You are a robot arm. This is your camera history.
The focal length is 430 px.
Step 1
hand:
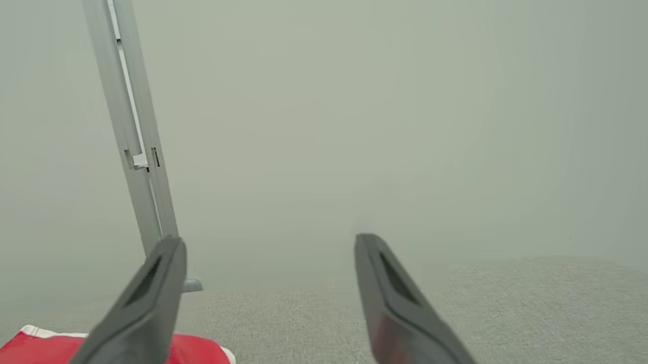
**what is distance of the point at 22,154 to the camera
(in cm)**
69.9

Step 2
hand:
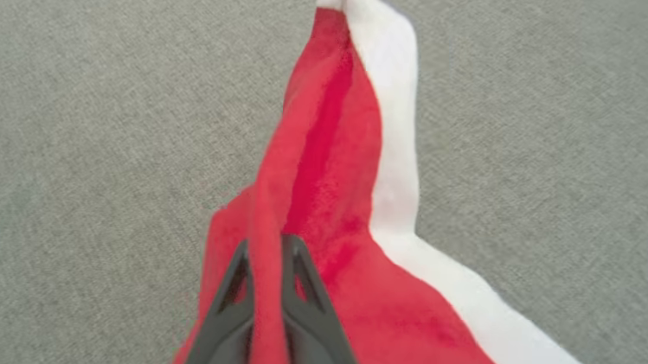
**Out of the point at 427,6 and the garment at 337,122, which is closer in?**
garment at 337,122

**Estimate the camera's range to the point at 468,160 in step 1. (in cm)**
78.0

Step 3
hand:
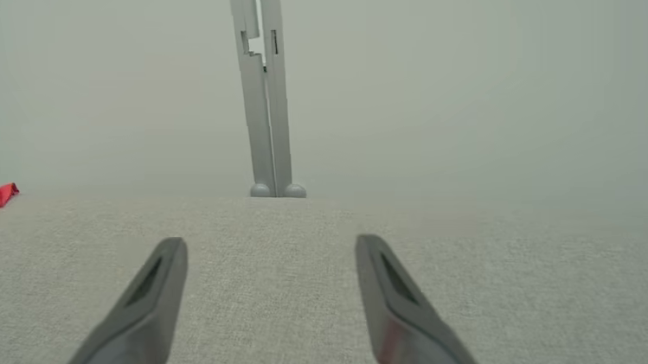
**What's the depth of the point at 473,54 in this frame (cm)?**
64.6

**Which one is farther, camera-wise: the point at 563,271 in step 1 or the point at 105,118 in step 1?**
point at 105,118 in step 1

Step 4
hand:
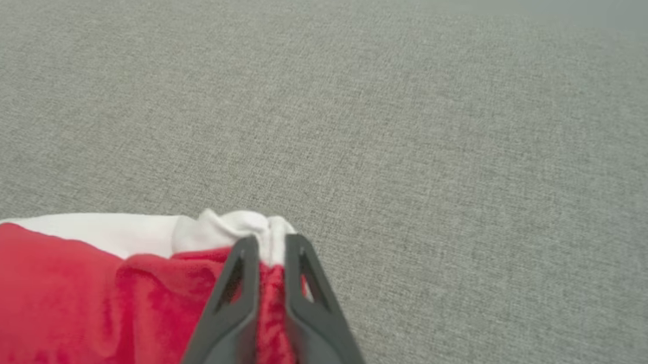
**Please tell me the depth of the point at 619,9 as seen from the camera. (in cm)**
58.1

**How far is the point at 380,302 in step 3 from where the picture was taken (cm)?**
9.1

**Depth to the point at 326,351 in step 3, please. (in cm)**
25.1

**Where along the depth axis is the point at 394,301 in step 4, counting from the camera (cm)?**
17.1

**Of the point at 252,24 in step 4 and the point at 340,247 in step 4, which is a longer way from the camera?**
point at 252,24 in step 4

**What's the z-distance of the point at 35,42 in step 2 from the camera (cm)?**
22.1

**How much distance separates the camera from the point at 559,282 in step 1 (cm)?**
47.2

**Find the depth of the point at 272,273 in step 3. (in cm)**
31.9

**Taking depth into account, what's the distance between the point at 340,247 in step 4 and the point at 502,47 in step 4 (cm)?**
19.4

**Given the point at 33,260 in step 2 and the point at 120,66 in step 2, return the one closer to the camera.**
point at 33,260 in step 2

